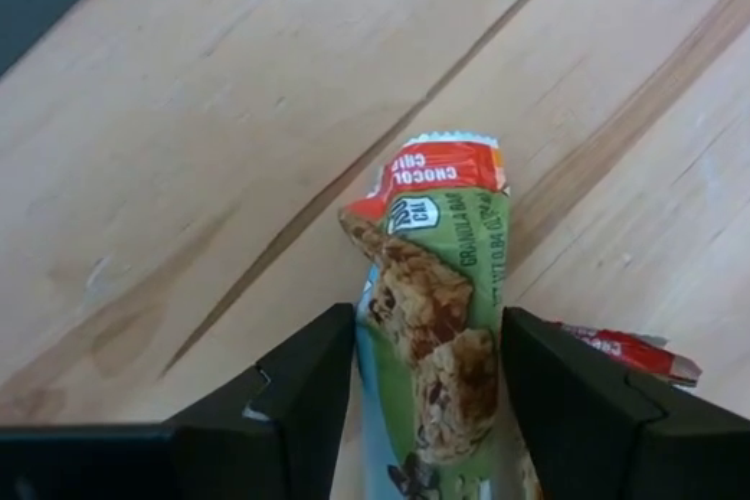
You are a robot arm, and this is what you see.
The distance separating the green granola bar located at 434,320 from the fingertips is 1.9 centimetres.
